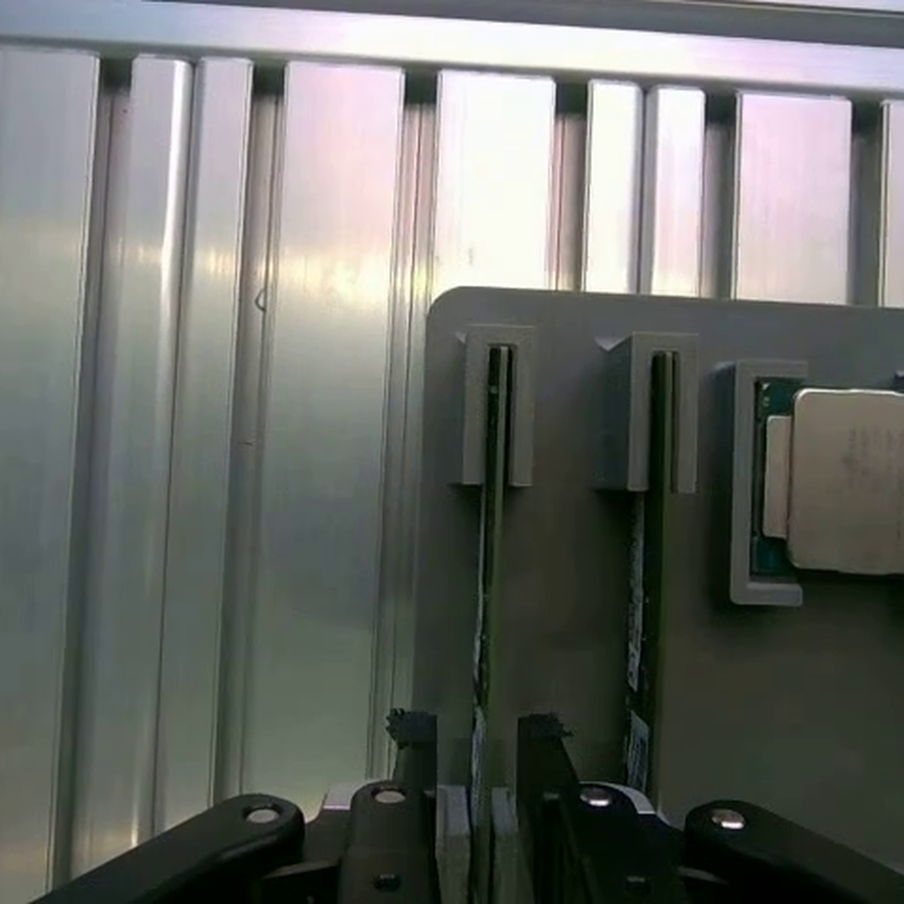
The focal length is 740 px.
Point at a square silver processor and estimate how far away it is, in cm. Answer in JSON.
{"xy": [867, 452], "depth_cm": 17.2}
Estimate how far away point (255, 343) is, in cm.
19.2
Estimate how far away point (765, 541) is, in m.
0.17
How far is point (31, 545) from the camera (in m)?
0.19
